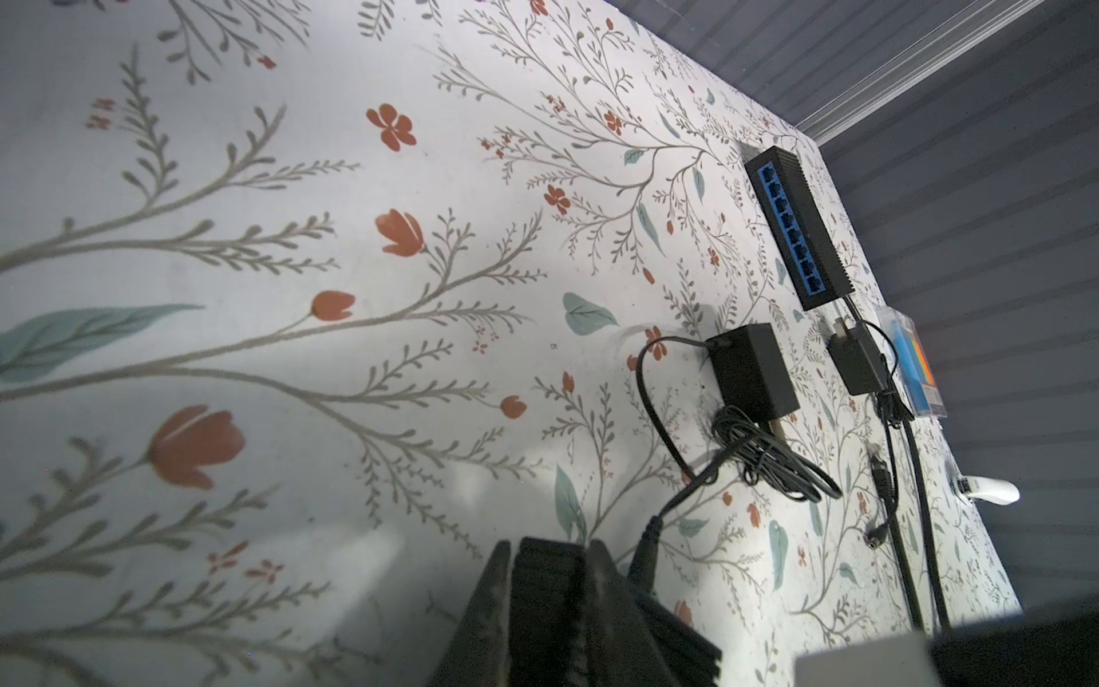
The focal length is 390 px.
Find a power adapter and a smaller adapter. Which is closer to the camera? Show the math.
Power adapter: at (746, 356), depth ≈ 21.0 cm
Smaller adapter: at (853, 349), depth ≈ 34.3 cm
Comparison: 21.0 < 34.3
Closer: power adapter
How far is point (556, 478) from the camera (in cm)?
13.5
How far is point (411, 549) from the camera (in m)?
0.101
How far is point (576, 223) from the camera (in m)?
0.184
